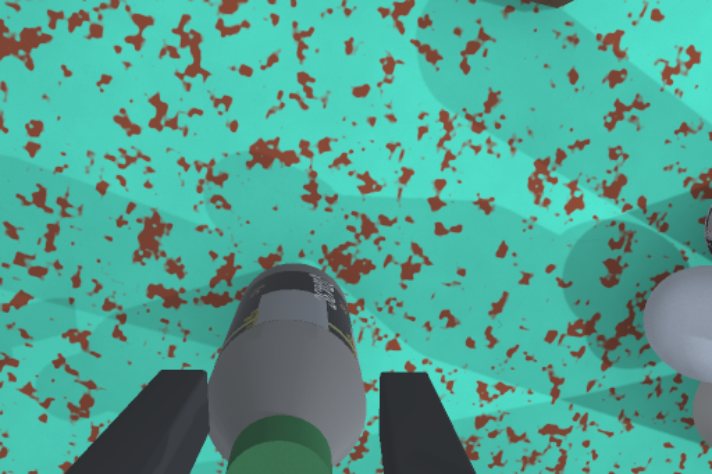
required lateral move for pixel (625, 13): right
Camera frame vertical offset sign from the gripper's centerline for pixel (348, 43): up
pixel (625, 13) vertical alignment error from the gripper's centerline, hand camera (mm; positive means down): -111
the bottle located at (287, 388) horizontal offset from tool tip (mm; use signs: + is left): 7
